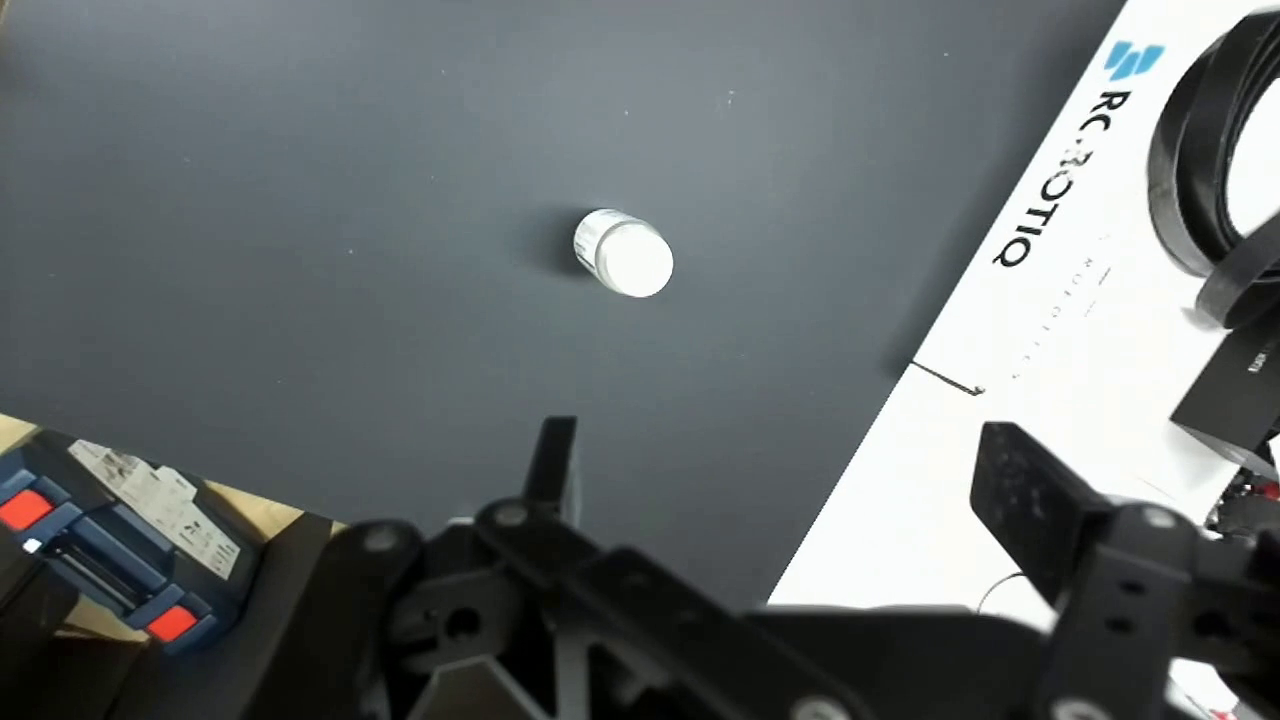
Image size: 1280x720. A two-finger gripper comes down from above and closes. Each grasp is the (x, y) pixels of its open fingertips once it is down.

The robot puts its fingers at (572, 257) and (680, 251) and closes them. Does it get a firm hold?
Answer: Yes

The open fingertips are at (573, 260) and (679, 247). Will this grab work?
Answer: Yes

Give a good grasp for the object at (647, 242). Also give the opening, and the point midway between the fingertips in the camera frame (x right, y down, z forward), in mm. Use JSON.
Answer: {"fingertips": [[600, 297], [652, 212]], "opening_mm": 67, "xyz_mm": [-12, -73, 494]}

